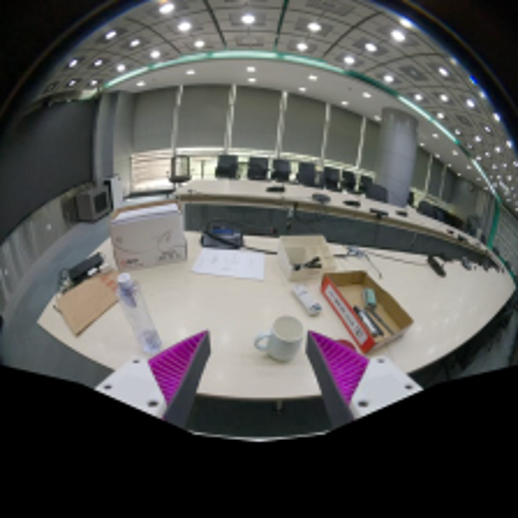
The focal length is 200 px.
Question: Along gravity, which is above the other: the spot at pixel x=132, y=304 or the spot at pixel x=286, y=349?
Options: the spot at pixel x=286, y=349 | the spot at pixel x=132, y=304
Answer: the spot at pixel x=132, y=304

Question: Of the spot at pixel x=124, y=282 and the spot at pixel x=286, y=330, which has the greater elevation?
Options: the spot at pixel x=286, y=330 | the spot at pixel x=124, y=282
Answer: the spot at pixel x=124, y=282

